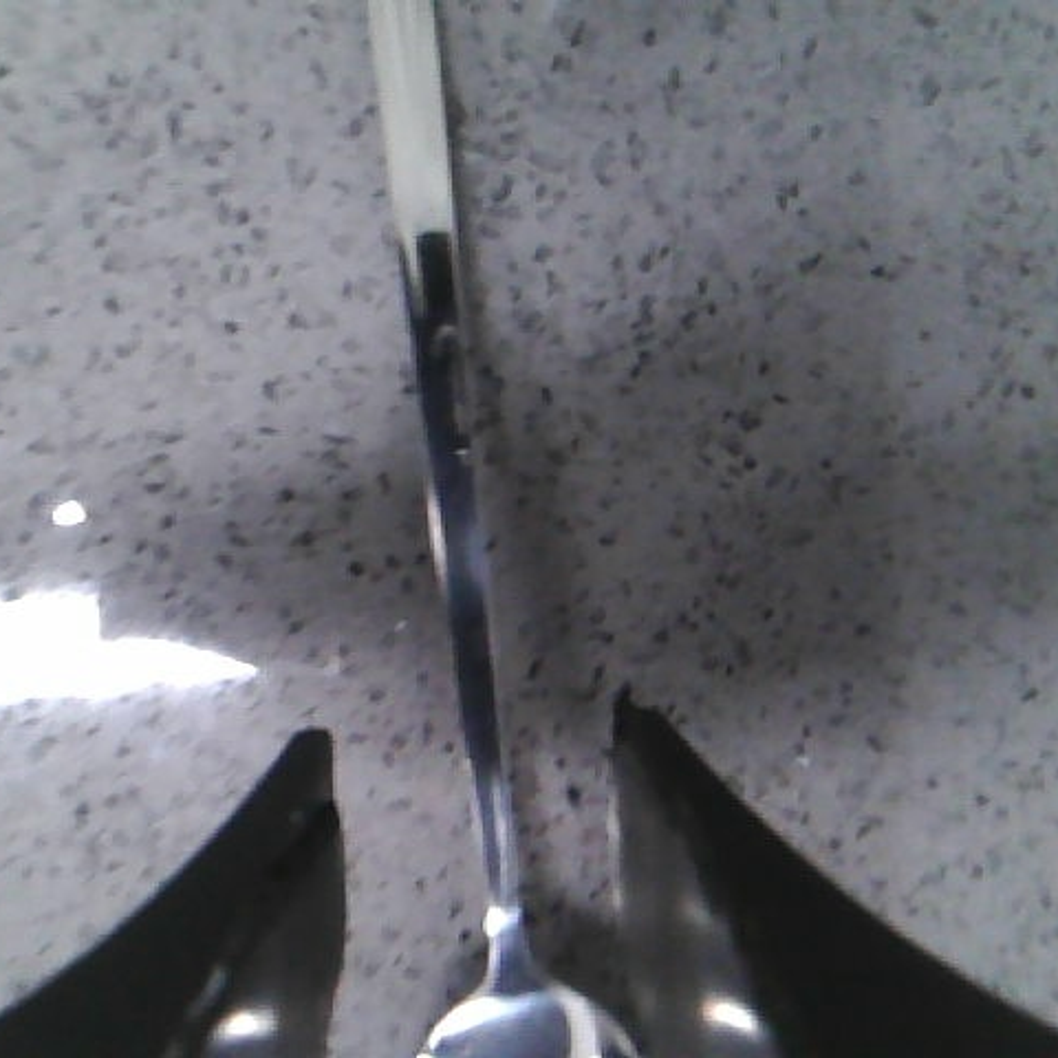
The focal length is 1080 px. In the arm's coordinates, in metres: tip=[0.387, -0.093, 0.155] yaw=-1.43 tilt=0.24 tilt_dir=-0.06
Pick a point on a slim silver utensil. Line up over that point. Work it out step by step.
Slim silver utensil: at (521, 1015)
Spot straight below the gripper: (467, 680)
Gap right in the image ≈ 0.007 m
Gap up in the image ≈ -0.052 m
Image right, in the arm's axes = (cos(yaw), sin(yaw)) = (cos(-1.43), sin(-1.43)) = (0.140, -0.990)
Image up, in the arm's axes = (-sin(yaw), cos(yaw)) = (0.990, 0.140)
Move = gap right * image right + gap up * image up = 0.007 * (0.140, -0.990) + (-0.052) * (0.990, 0.140) = (-0.050, -0.014) m
New position = tip + move = (0.387, -0.093) + (-0.050, -0.014) = (0.337, -0.107) m
Length of the move = sqrt((-0.050)^2 + (-0.014)^2) = 0.052 m
Lined up already (within 0.02 m)? 0.052 >= 0.02, so no
